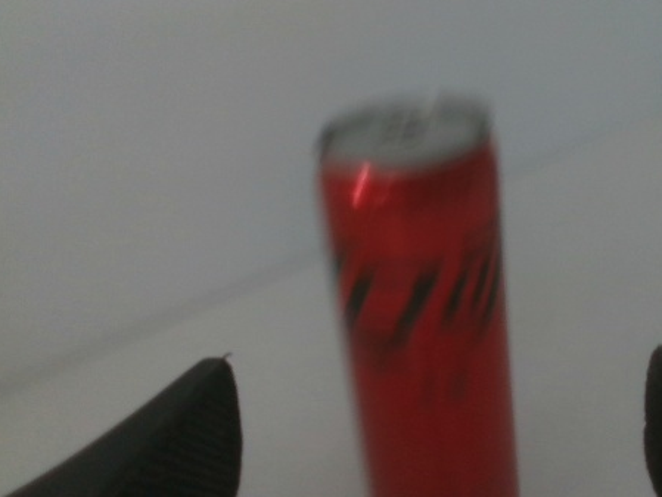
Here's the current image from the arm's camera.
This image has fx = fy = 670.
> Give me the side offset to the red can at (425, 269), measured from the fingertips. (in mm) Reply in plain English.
For the fingers to line up with the red can at (425, 269), the hand should shift 2 millimetres to the left.
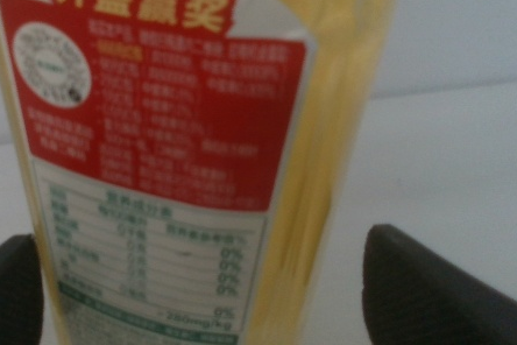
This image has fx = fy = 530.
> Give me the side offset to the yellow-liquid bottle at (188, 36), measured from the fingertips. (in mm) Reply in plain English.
For the fingers to line up with the yellow-liquid bottle at (188, 36), the hand should shift 4 millimetres to the left.
